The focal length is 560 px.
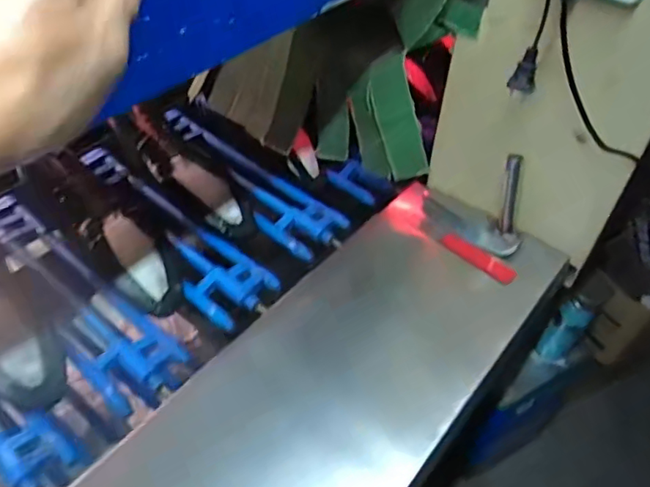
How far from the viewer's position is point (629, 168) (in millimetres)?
617

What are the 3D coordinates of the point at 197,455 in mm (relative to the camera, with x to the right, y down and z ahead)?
(-159, 265, 727)

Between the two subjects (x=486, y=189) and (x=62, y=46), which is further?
(x=486, y=189)

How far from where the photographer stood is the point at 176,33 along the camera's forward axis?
330 mm

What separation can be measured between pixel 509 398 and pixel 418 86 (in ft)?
2.006

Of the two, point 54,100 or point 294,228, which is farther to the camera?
point 294,228

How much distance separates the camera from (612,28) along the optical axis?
1.868 ft

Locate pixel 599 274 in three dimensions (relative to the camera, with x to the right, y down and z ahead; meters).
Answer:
(0.561, 0.063, 1.130)

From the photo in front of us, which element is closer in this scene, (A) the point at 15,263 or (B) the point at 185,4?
(B) the point at 185,4

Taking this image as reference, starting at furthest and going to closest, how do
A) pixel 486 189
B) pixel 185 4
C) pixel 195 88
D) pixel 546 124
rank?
pixel 195 88 → pixel 486 189 → pixel 546 124 → pixel 185 4

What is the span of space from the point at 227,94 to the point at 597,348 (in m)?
0.963

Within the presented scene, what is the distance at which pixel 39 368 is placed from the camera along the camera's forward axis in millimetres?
616

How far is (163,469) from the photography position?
716 mm

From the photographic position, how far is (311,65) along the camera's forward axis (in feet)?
2.582

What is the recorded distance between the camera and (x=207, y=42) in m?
0.351

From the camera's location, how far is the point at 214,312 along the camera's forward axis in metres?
0.708

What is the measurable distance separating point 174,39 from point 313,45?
47.3 centimetres

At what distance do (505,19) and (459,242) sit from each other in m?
0.277

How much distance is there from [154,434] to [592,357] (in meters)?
0.977

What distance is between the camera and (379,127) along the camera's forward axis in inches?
28.39

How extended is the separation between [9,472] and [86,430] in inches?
2.91

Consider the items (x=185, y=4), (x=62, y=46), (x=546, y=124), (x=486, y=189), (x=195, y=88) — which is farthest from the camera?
(x=195, y=88)

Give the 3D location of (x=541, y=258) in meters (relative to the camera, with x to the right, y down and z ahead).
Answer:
(0.296, 0.020, 0.760)
